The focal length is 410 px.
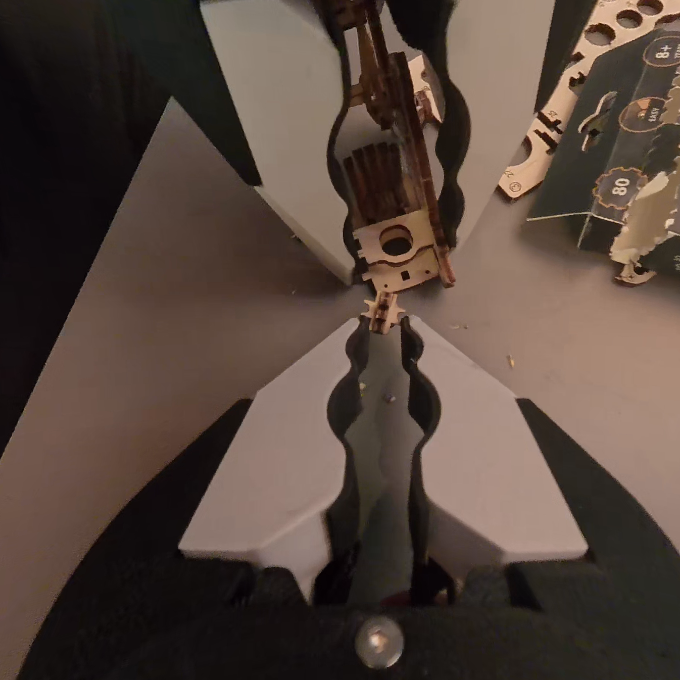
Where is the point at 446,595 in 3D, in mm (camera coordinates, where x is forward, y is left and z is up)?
(132, -37, -88)

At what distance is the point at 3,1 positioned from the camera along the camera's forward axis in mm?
248

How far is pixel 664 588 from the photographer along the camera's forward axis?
5.2 centimetres

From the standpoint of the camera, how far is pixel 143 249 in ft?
0.64

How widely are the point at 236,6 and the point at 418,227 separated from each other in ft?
0.31

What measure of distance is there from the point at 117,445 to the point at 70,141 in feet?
0.51

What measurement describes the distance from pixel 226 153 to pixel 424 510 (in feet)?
0.30

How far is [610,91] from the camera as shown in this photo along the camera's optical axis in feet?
0.53

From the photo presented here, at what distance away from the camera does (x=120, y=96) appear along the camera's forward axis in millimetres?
231

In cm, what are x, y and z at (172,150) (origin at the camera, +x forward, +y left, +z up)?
(21.1, 7.9, 9.0)

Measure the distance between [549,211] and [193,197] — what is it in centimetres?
15.7

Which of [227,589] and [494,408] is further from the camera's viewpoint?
[494,408]

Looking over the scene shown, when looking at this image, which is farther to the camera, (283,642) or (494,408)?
(494,408)

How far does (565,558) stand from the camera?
5.8cm

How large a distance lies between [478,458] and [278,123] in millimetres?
88

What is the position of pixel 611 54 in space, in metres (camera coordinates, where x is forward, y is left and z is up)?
(0.174, -0.120, 0.125)

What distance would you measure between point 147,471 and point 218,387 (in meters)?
0.04

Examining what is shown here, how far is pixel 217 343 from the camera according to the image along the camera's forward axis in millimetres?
176

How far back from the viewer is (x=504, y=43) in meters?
0.09

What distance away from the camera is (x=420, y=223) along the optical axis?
0.520ft
